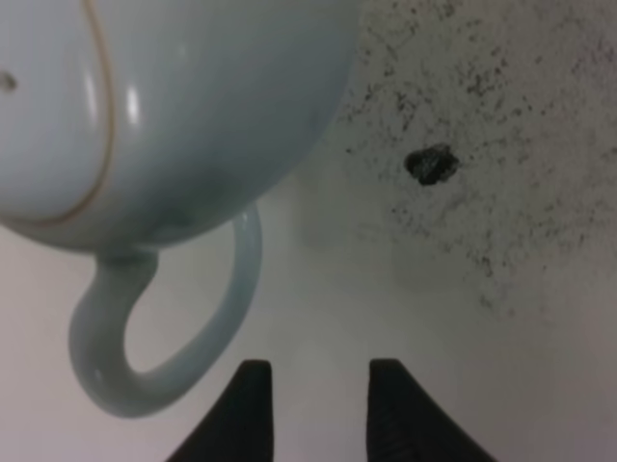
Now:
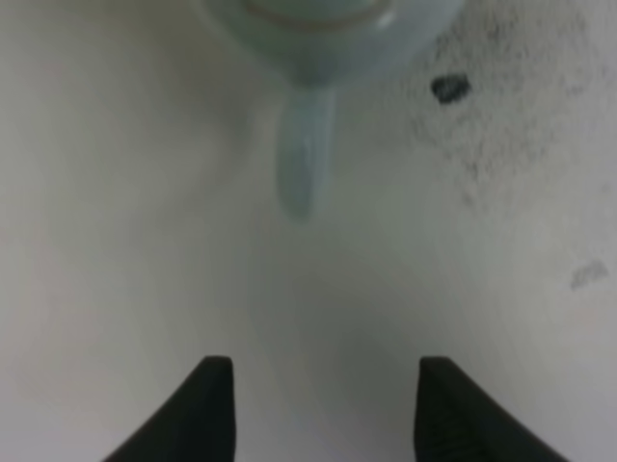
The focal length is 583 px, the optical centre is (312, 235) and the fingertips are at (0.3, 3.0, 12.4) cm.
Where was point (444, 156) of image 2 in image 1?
[443, 248]
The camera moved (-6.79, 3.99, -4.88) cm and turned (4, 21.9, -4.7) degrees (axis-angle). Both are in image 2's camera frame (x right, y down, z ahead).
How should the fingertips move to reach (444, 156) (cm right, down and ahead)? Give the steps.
In image 1: (443, 248)
Lens distortion: small
Without the rotation = (443, 248) rotated by (-4, -21.9, 4.7) degrees = (214, 290)
Disparity in x = 214 - 444 = -230 px
Pixels from centre = 214 - 312 = -98 px
Depth = (focal length * move right - pixels from centre * move ahead) / disparity = (583 * (-6.79) - (-98) * (-4.88)) / (-230) = (-3958.57 - 478.24) / (-230) = -4436.81 / (-230) = 19.3 cm
Right of the camera = (x - centre x) * depth / focal length = (444 - 312) * 19.3 / 583 = 4.4 cm
Down from the camera = (y - centre y) * depth / focal length = (156 - 235) * 19.3 / 583 = -2.6 cm
Offset = (right, down, depth) - fingertips = (4.4, -2.6, 19.3) - (0.3, 3.0, 12.4) = (4.1, -5.6, 6.9) cm
Between the fingers? no
